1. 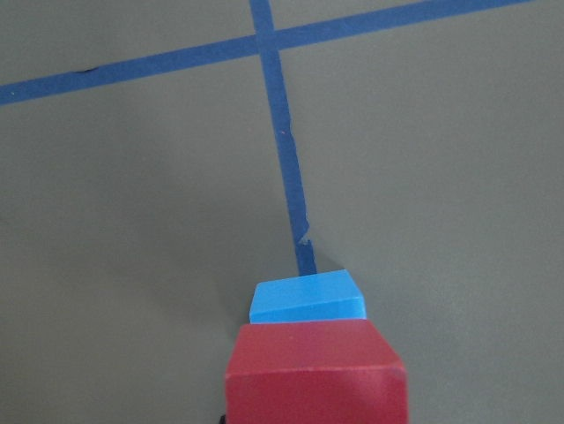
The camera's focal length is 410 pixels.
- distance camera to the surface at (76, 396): 9 in
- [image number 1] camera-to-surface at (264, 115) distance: 8 in
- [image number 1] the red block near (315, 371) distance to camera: 4 in
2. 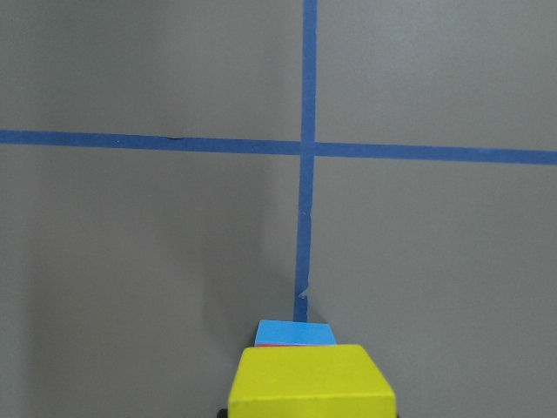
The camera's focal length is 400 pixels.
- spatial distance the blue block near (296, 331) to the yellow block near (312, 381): 5 in
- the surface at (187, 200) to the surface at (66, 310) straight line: 5 in
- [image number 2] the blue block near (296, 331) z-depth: 11 in
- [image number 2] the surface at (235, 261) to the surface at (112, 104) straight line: 6 in
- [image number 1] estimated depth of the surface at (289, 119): 8 in
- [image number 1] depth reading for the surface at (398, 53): 8 in
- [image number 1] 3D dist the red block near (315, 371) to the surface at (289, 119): 5 in
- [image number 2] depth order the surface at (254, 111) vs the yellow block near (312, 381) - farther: The surface at (254, 111)
